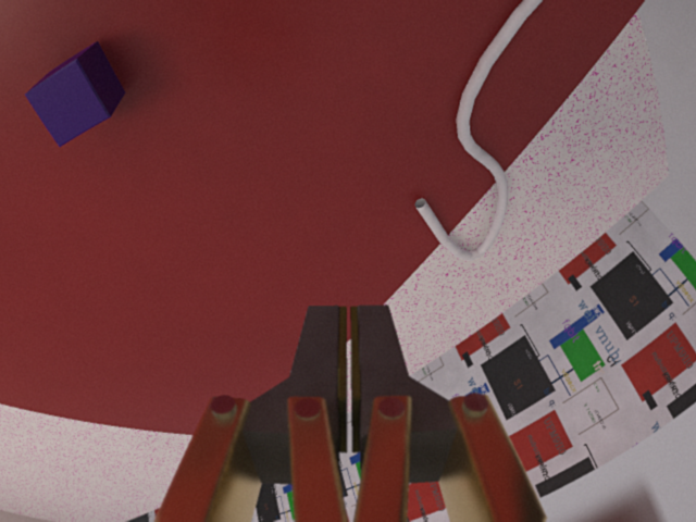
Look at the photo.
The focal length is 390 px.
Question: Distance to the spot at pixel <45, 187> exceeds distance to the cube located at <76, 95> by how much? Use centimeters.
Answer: 4.3 cm

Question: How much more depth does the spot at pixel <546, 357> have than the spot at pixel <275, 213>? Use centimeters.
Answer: 23.7 cm

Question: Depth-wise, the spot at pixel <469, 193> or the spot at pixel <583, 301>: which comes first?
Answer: the spot at pixel <469, 193>

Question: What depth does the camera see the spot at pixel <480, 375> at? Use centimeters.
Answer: 49.2 cm

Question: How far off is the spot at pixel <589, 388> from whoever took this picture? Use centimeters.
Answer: 38.4 cm

